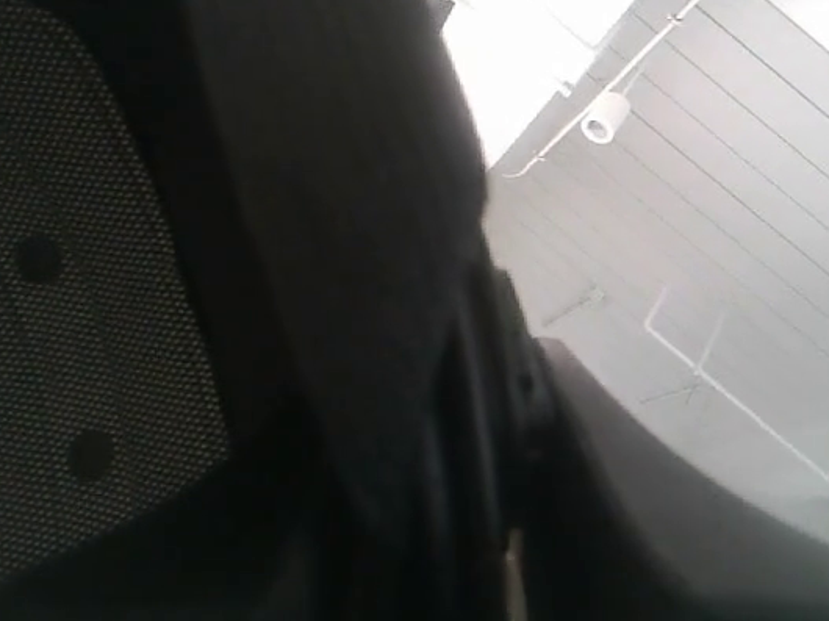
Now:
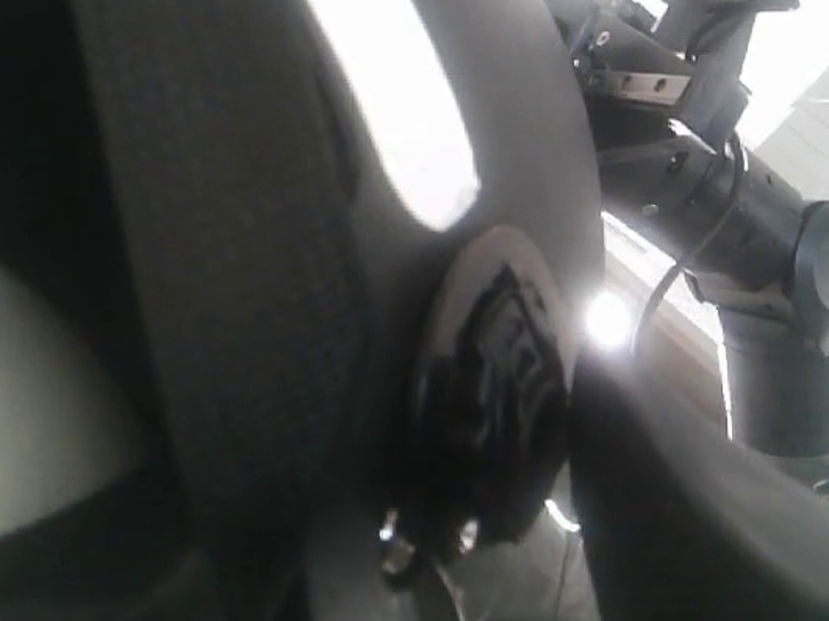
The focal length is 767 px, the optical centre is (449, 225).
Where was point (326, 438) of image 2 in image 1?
on the gripper
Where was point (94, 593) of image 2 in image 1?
on the gripper
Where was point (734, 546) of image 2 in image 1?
on the gripper
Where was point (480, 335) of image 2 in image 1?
moved
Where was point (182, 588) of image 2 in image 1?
on the gripper
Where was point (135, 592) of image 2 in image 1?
on the gripper
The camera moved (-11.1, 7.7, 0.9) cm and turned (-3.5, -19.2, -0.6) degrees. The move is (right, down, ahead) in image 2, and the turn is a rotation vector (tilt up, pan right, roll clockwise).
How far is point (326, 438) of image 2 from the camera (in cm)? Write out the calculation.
In image 1: it moves with the camera, so can't triangulate
Estimated depth ≈ 7.4 cm
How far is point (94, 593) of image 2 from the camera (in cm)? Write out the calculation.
In image 1: it moves with the camera, so can't triangulate
Estimated depth ≈ 5.2 cm
